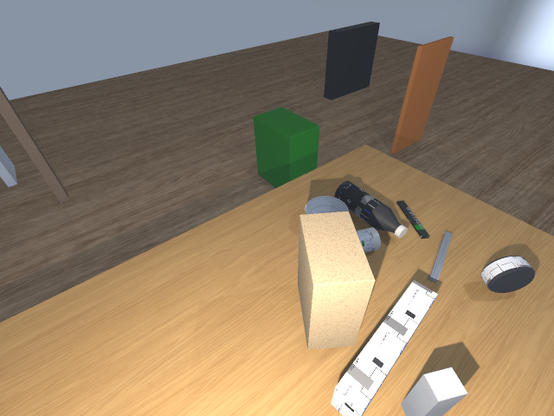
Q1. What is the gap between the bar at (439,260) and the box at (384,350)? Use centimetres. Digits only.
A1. 9

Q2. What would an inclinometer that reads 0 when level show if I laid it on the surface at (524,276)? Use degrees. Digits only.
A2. 90

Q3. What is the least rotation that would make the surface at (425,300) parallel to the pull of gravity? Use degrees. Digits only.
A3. 90

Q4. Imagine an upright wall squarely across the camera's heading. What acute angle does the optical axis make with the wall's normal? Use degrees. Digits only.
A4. 41

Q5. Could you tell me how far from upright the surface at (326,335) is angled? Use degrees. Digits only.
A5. 0

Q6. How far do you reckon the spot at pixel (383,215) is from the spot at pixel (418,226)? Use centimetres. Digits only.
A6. 11

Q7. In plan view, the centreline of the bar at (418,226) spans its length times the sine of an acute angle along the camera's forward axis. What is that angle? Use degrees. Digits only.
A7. 81

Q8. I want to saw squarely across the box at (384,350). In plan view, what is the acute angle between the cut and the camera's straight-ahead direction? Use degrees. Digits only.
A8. 46

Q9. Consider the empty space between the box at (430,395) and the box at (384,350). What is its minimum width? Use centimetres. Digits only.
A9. 4

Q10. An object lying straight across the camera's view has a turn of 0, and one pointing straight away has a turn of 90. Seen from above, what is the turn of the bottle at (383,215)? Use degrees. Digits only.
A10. 55

